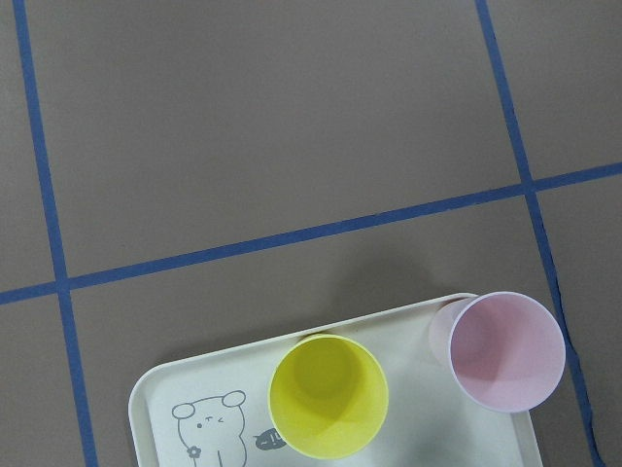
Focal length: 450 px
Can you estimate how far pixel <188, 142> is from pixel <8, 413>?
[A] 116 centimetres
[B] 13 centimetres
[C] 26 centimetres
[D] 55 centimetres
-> [C] 26 centimetres
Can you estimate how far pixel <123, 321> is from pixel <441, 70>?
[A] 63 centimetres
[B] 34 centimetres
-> [B] 34 centimetres
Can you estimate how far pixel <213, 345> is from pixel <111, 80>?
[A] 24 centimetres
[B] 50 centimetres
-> [A] 24 centimetres
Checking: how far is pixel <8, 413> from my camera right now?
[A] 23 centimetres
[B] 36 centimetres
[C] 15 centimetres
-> [B] 36 centimetres
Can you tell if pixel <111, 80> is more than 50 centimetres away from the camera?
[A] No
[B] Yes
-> [A] No
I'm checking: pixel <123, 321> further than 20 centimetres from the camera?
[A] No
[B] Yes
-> [B] Yes
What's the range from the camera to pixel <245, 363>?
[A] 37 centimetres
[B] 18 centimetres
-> [A] 37 centimetres
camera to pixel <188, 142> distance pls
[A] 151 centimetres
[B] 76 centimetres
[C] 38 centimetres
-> [C] 38 centimetres
